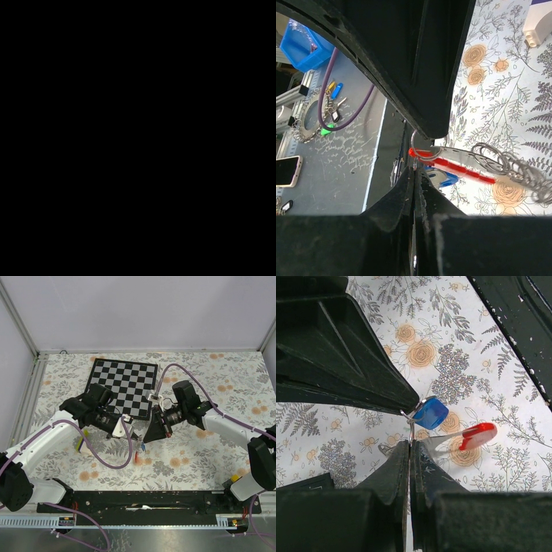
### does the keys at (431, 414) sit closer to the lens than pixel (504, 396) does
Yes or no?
yes

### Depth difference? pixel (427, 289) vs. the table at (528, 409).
2.7 inches

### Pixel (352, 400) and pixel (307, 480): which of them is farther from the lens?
pixel (307, 480)

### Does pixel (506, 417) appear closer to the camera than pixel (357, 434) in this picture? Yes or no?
yes

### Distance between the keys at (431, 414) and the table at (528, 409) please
7.4 inches

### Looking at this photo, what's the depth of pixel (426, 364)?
13.6 inches

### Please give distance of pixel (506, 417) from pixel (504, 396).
1.1 inches

